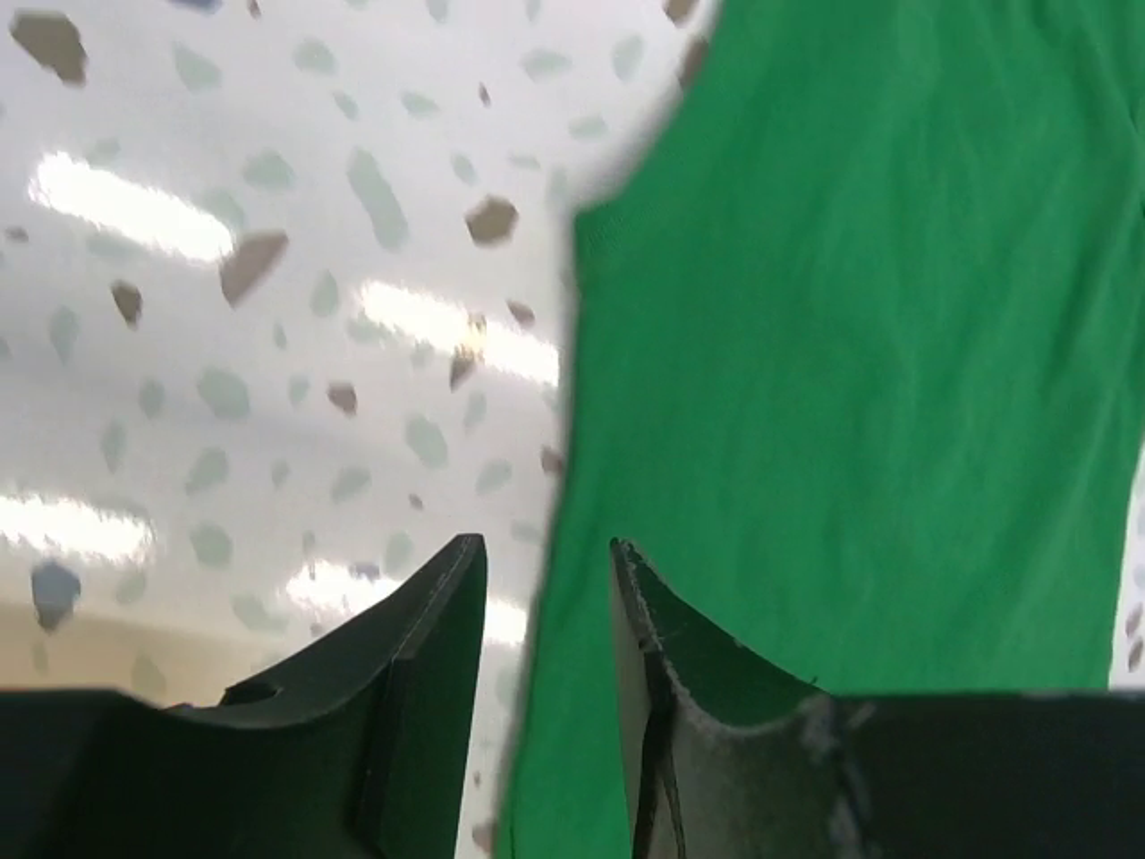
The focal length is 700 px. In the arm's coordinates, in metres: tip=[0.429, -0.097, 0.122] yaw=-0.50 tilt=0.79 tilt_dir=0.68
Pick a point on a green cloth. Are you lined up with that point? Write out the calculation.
Green cloth: at (861, 374)
Where the gripper would land if lowered vertically: (446, 466)
Error right in the image ≈ 0.184 m
Error up in the image ≈ 0.032 m
Image right, in the arm's axes = (cos(yaw), sin(yaw)) = (cos(-0.50), sin(-0.50)) = (0.878, -0.479)
Image up, in the arm's axes = (-sin(yaw), cos(yaw)) = (0.479, 0.878)
Move = error right * image right + error up * image up = 0.184 * (0.878, -0.479) + 0.032 * (0.479, 0.878) = (0.177, -0.060) m
Target = tip + move = (0.429, -0.097) + (0.177, -0.060) = (0.606, -0.157) m
Distance to move = sqrt(0.177^2 + (-0.060)^2) = 0.187 m
Lined up (within 0.02 m)? 0.187 >= 0.02, so no
